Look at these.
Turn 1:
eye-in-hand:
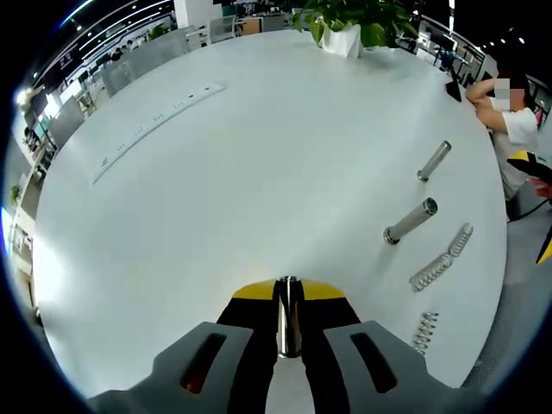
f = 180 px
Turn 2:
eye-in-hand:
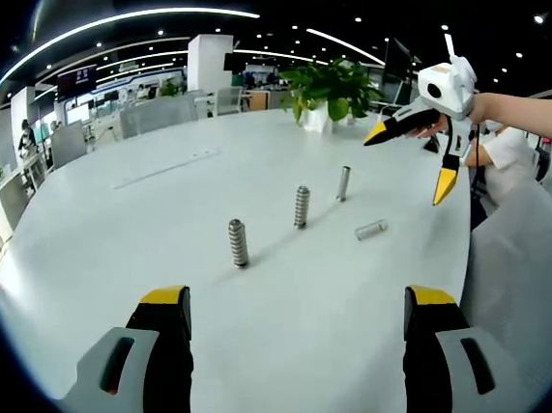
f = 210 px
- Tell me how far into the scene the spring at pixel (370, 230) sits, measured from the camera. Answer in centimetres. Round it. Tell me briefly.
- It's roughly 25 centimetres from the lens.
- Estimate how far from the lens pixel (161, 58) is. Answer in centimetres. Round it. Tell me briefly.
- Its depth is about 417 centimetres.
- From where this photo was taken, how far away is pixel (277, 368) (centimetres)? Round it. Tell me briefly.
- Maybe 12 centimetres.
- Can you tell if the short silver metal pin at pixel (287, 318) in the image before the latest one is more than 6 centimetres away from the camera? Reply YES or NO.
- YES
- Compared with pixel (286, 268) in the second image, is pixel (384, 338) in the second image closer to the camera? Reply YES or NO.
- YES
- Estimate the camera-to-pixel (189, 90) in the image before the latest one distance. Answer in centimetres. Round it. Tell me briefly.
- Estimated at 28 centimetres.
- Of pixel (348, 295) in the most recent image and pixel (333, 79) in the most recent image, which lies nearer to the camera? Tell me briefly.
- It looks like pixel (348, 295) in the most recent image is nearer.
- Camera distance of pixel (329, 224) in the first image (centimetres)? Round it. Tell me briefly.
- Looks like 15 centimetres.
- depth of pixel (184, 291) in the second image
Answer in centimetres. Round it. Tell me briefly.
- Roughly 10 centimetres.
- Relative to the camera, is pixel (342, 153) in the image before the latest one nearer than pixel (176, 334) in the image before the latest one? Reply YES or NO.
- NO
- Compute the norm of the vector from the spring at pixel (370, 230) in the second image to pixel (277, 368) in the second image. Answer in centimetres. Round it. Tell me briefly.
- Around 20 centimetres.
